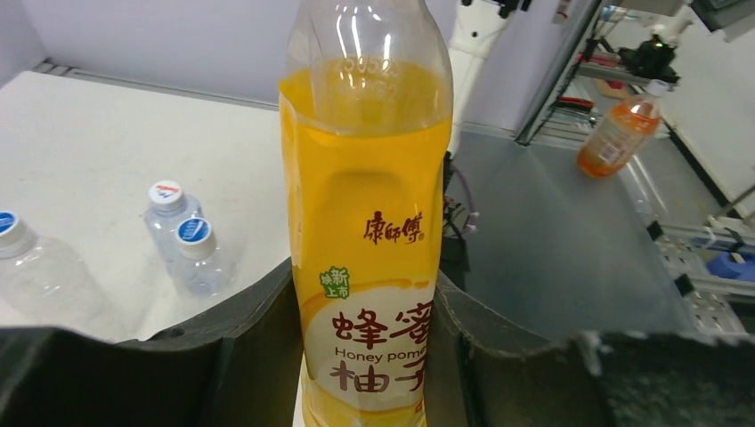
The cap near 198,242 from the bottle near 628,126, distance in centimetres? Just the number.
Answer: 77.3
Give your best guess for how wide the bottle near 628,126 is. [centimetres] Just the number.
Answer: 8.9
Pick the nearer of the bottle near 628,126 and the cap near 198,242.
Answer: cap
